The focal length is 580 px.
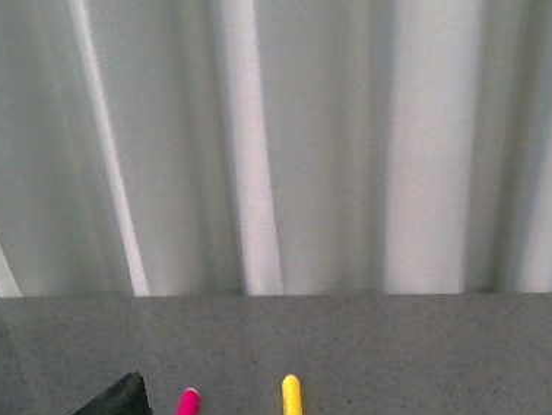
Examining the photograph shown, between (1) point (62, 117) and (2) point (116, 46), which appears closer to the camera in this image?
(2) point (116, 46)

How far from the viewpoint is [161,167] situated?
2.077 ft

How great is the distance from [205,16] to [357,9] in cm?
14.4

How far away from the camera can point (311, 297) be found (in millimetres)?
660

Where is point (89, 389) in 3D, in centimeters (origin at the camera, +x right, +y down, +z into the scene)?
(-17.1, 16.8, 53.9)

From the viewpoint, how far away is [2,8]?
58.7cm

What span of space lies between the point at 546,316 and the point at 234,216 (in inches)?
14.14

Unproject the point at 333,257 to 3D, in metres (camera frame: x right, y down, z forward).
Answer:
(0.067, 0.059, 0.668)

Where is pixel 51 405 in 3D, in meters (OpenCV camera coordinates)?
(-0.199, 0.177, 0.522)

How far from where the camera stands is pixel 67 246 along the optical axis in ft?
2.32

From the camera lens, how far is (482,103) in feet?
1.85

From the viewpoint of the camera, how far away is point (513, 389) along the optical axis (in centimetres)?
49.0

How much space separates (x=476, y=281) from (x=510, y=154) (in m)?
0.16

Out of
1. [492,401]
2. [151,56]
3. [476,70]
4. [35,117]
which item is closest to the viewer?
[492,401]

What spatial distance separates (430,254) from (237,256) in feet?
0.74

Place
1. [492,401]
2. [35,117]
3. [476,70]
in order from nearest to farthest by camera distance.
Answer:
[492,401] < [476,70] < [35,117]

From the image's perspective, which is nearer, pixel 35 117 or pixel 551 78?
pixel 551 78

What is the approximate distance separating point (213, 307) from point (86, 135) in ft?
0.75

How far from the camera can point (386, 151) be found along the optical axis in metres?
0.60

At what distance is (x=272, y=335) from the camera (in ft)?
1.97

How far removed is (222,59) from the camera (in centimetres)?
57.2

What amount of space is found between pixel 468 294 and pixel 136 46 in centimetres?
43.5

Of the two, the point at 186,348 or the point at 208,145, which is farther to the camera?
the point at 208,145
